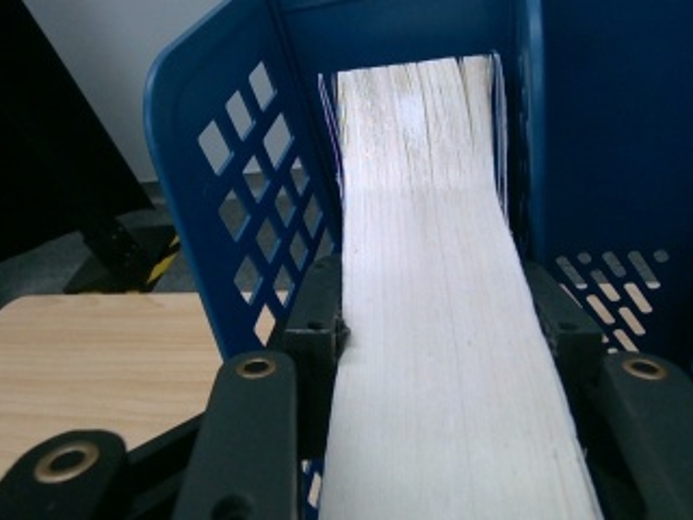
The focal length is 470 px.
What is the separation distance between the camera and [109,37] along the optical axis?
137.5cm

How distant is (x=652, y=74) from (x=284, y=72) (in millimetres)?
126

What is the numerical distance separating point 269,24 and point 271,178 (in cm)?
5.3

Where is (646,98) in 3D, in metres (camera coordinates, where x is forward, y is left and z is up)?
(0.155, -0.104, 0.056)

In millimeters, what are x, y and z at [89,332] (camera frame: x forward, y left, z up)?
(479, 252, -72)

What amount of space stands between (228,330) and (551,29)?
0.448ft

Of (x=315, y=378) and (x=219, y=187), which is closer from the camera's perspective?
(x=315, y=378)

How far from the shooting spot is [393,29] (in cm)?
16.0

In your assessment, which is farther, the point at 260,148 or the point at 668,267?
the point at 668,267

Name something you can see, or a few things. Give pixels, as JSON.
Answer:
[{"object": "book", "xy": [438, 269]}]

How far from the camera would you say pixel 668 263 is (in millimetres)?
202

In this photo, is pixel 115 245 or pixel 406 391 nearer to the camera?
pixel 406 391

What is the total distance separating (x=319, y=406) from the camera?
0.257 ft

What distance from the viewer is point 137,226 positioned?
1.65 metres

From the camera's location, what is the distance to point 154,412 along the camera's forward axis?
387mm

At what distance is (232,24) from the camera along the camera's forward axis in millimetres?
141

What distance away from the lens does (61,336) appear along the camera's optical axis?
48.5 centimetres

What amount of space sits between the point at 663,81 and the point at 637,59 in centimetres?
1.3
